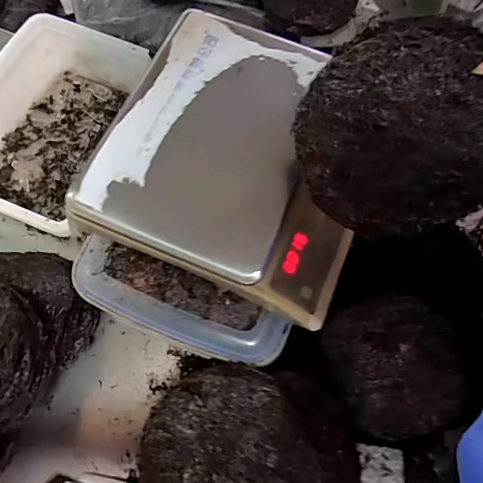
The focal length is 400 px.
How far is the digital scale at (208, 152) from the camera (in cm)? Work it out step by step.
Edges: (101, 139), (349, 247)
True size ≈ 34.3 cm
Apparent size = √((349 − 101)² + (247 − 139)²) = 270 px
Distance = focal length × true size ÷ apparent size = 400 × 34.3 ÷ 270 = 50.8 cm
